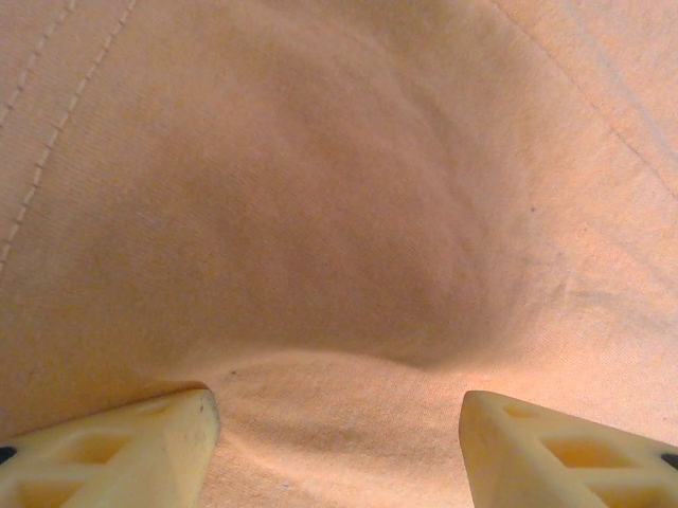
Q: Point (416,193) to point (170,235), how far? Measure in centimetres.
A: 5.5 centimetres
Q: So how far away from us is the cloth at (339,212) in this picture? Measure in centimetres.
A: 9.3 centimetres
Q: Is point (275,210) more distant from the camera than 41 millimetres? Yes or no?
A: Yes
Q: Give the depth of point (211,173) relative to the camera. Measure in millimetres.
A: 82 millimetres
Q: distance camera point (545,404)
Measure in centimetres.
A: 12.8 centimetres
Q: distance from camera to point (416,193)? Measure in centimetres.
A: 9.8 centimetres
